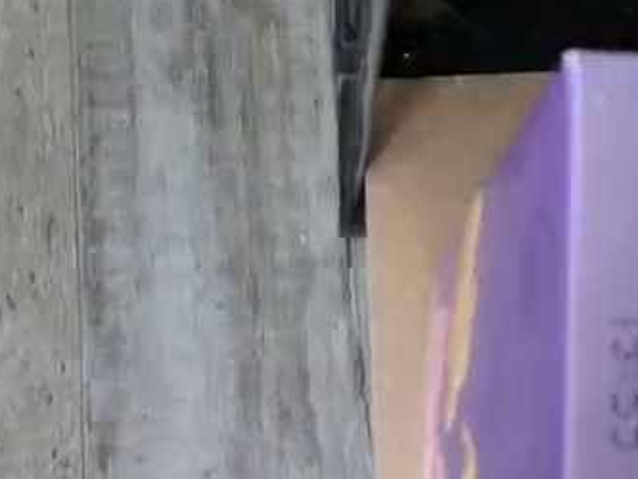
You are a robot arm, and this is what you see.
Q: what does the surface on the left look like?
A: it has a weathered wood-grain look with streaks and small dark specks.
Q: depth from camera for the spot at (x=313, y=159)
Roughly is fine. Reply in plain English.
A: Estimated at 38 centimetres.
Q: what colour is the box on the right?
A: mostly purple
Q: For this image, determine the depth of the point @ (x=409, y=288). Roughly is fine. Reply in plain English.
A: About 30 centimetres.
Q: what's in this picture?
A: a close-up of a greyish wood-look surface on the left, with a purple box and a plain brown cardboard-like surface on the right.
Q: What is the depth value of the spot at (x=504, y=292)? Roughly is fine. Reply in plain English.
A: Roughly 13 centimetres.
